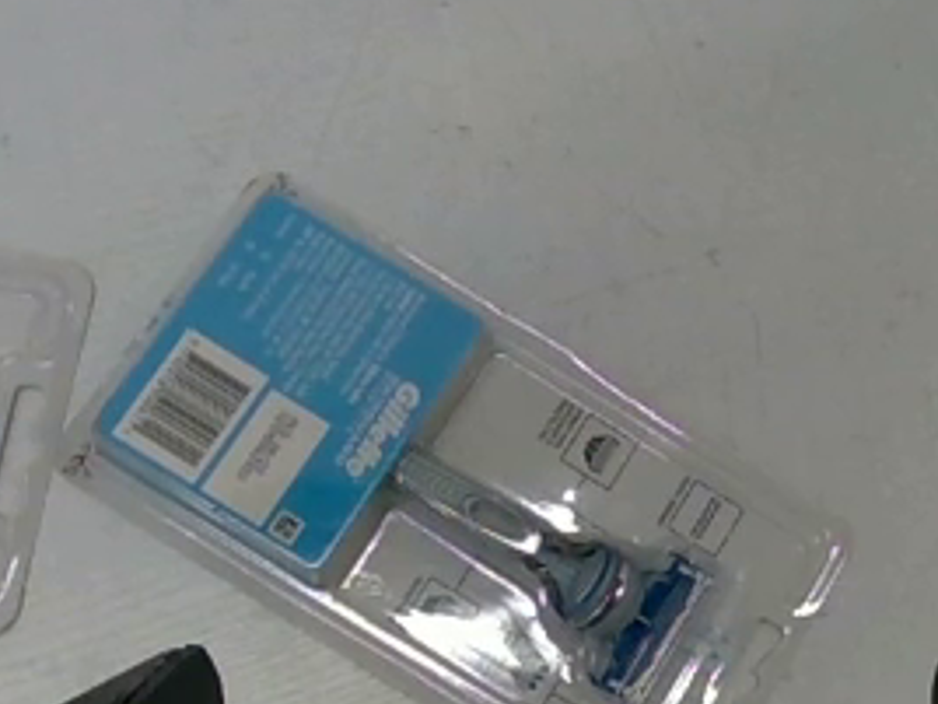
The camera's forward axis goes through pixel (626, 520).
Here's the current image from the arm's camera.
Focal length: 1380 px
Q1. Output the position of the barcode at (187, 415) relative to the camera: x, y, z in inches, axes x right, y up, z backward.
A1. (-4.4, 1.0, -13.8)

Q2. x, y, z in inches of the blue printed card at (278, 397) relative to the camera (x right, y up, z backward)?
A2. (-3.5, 1.2, -13.9)

